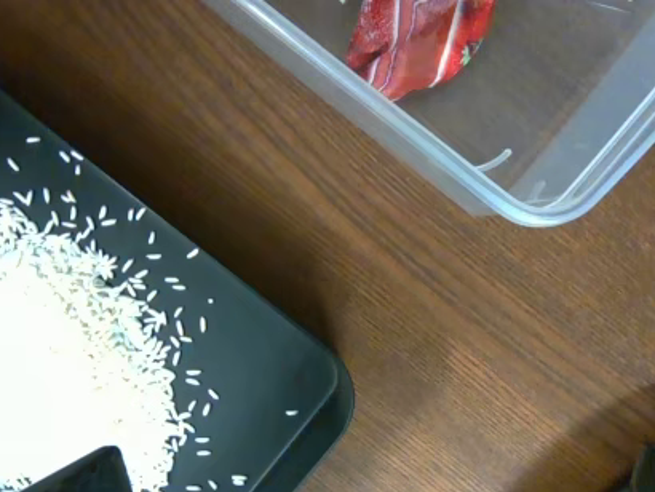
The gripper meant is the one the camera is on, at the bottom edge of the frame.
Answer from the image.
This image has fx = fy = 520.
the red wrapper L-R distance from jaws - Right 14 millimetres.
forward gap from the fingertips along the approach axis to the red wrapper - 169 millimetres.
